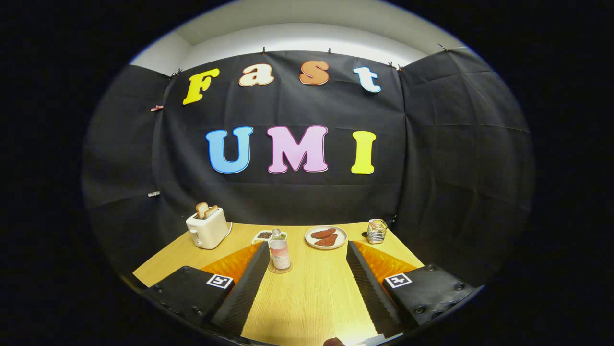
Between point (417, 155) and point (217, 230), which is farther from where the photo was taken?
point (417, 155)

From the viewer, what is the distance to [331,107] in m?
0.839

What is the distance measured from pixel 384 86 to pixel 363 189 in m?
0.857

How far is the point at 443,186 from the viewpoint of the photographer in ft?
2.212

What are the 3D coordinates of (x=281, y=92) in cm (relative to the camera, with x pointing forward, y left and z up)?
(79.6, 17.7, 59.1)

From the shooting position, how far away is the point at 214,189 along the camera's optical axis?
0.847 m

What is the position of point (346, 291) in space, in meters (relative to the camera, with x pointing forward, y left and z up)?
(0.348, -0.106, -0.388)

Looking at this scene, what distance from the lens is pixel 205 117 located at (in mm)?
768

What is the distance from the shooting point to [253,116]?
0.805 metres

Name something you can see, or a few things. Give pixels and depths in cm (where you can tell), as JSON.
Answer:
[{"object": "wooden table", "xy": [311, 298]}, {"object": "clear glass cup", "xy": [377, 230]}, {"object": "small dish", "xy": [264, 236], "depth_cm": 68.5}, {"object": "white toaster", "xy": [207, 229], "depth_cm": 52.6}, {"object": "plate", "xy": [326, 237], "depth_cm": 68.2}, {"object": "small clear bottle", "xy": [278, 252]}]

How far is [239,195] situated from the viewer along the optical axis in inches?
34.20

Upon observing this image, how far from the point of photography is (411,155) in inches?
35.03

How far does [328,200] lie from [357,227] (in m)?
0.247

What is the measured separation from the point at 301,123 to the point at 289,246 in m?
0.729

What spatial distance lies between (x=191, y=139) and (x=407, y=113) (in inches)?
58.92

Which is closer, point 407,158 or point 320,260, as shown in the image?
point 320,260

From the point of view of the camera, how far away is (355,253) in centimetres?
11.2

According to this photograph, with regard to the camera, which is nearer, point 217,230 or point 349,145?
point 217,230
